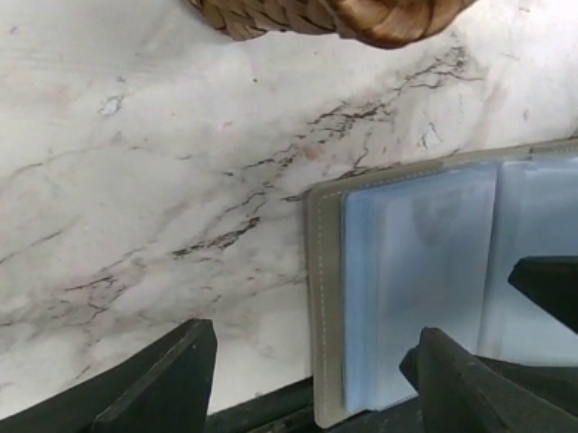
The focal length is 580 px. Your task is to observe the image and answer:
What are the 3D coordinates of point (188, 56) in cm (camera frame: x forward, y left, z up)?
(17.1, 2.8, 4.5)

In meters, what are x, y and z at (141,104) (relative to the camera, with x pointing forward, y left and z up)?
(0.170, 0.041, 0.031)

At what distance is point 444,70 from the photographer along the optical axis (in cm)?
21.1

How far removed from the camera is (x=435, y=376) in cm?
12.0

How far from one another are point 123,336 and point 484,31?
0.545ft

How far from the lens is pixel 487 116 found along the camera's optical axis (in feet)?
0.74

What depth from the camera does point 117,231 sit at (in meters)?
0.18

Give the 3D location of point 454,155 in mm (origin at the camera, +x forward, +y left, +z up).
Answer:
(225, -65, 24)

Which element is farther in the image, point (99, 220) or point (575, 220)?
point (575, 220)

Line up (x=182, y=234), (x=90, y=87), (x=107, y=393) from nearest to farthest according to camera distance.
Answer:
(x=107, y=393)
(x=90, y=87)
(x=182, y=234)

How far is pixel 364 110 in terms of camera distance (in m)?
0.20

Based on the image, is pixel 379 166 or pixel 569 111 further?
pixel 569 111

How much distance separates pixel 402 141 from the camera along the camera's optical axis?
213mm

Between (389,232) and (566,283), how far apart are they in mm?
72

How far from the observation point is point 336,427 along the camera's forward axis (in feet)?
0.81

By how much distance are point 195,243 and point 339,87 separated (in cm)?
6.9

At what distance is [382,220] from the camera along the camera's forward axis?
20.5 cm

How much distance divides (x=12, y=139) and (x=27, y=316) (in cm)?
5.2

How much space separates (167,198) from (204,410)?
0.07m

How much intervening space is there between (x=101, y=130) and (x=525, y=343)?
198mm

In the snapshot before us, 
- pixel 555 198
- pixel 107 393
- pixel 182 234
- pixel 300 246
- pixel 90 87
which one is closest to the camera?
pixel 107 393

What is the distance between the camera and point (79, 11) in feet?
0.51
